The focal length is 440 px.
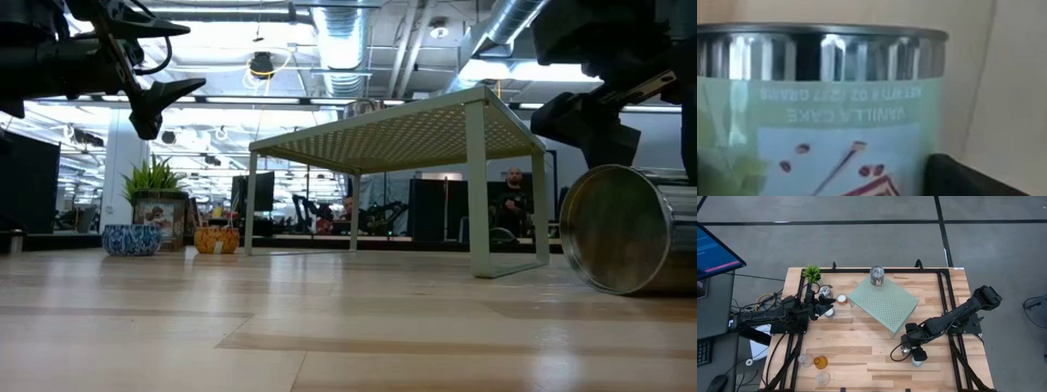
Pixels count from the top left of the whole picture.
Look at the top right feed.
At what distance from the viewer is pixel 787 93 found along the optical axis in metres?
0.08

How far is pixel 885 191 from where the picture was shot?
0.305ft

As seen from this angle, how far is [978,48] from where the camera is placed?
0.16m

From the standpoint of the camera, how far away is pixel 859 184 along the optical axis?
0.09 meters

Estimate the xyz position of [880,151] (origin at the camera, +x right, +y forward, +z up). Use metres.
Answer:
(0.001, 0.091, -0.011)

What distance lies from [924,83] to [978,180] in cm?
2.2

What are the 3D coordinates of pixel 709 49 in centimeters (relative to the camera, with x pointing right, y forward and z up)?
(-3.3, 8.6, 1.0)

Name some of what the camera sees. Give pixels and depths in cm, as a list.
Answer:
- labelled silver tin [809,188]: 8.6 cm

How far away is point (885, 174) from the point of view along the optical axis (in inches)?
3.65

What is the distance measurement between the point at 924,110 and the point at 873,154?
1.7 cm

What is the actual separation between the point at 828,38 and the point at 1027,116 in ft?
0.33

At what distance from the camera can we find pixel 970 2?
0.16 m

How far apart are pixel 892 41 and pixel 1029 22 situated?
0.08m

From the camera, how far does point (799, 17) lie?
150mm

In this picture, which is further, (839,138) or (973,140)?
(973,140)

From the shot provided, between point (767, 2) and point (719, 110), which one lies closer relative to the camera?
point (719, 110)

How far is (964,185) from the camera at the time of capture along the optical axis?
0.09 m

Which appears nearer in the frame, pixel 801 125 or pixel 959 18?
pixel 801 125
